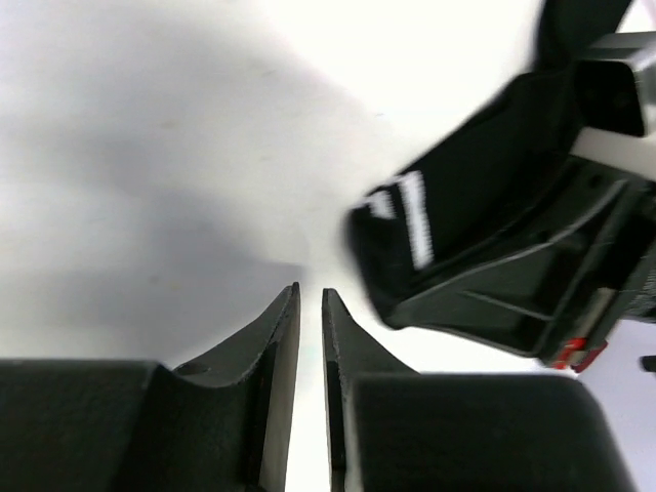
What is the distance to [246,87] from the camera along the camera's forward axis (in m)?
0.126

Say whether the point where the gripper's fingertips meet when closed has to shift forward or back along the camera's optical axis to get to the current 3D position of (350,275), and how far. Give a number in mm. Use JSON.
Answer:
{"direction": "forward", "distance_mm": 44}

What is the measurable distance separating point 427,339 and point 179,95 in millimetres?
217

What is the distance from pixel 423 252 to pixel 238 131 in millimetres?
119

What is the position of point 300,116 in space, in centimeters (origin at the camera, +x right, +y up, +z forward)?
(-0.9, 4.7, 14.2)

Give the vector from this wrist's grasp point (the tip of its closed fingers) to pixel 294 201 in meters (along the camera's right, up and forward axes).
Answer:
(-0.006, 0.036, 0.007)

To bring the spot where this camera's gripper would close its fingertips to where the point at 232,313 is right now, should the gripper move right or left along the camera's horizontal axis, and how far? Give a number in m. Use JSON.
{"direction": "left", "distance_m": 0.032}

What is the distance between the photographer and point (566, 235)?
0.186 m

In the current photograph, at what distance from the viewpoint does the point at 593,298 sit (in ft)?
0.623

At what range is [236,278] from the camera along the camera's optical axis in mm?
154

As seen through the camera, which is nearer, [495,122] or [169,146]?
[169,146]

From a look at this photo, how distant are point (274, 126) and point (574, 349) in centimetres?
18.2

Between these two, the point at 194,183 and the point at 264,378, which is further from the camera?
the point at 194,183

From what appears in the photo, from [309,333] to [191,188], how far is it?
95 millimetres

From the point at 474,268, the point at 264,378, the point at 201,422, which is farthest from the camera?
the point at 474,268

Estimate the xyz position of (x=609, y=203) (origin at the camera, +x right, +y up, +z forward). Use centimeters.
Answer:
(13.0, 2.1, 18.3)

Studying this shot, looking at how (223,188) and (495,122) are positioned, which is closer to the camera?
(223,188)

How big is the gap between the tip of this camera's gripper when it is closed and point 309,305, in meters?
0.037

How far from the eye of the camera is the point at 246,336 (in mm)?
95

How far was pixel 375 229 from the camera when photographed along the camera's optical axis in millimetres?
185

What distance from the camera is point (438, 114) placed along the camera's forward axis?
18.4 cm

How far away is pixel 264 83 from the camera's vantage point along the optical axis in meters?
0.129

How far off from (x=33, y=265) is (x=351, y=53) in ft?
0.401

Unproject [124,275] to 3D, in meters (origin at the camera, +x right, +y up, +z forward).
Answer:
(-0.064, -0.008, 0.127)

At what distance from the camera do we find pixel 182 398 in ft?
0.139

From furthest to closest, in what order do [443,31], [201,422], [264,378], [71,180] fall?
[443,31]
[71,180]
[264,378]
[201,422]
